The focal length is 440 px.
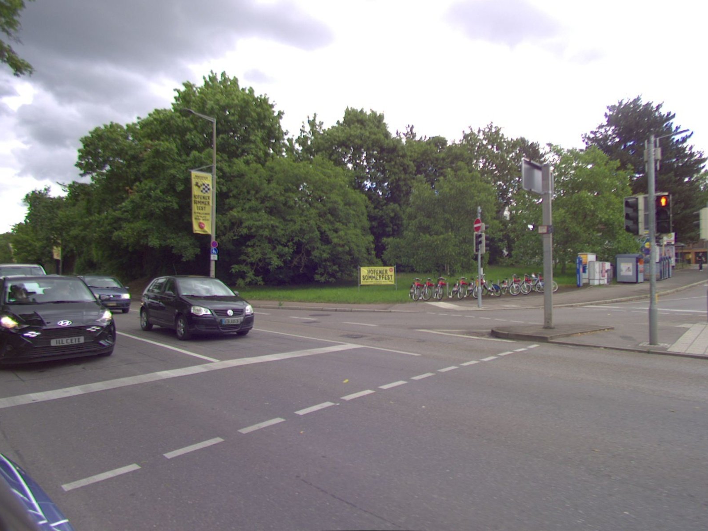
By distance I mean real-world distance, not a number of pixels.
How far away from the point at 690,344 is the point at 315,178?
2361 centimetres

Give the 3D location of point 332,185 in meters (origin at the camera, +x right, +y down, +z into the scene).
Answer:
(-1.47, -5.26, 29.98)

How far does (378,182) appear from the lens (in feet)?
123

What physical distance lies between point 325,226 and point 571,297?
15372mm

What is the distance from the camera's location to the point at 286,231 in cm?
2878

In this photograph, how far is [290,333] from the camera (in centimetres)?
1126

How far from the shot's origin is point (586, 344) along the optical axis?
928 cm

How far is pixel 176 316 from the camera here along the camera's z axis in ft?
33.4

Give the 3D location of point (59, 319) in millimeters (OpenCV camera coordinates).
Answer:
(-4709, 835, 7299)

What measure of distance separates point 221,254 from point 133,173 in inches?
406

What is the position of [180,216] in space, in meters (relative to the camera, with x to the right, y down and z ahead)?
(-12.60, -3.51, 32.81)

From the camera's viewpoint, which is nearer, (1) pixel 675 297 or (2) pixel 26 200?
(1) pixel 675 297

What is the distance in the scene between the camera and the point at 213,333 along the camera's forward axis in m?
10.6

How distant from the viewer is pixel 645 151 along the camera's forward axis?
367 inches

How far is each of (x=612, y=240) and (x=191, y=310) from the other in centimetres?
3016

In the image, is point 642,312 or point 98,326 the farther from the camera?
point 642,312

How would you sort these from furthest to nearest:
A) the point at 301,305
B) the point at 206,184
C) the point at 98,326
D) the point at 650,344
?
the point at 206,184, the point at 301,305, the point at 650,344, the point at 98,326

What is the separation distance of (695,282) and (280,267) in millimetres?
28360

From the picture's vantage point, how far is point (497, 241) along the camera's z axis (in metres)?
43.8

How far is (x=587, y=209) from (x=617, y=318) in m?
19.7

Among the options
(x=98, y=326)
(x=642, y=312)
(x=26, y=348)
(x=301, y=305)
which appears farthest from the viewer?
(x=301, y=305)

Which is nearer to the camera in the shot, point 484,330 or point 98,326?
point 98,326

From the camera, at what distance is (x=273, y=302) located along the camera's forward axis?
23.3m
